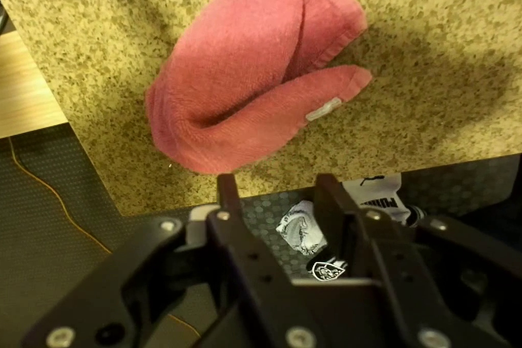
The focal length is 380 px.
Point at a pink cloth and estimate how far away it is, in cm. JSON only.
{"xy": [241, 83], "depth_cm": 26.8}
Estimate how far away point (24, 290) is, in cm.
208.7
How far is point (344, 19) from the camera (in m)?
0.278
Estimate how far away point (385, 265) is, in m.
0.094
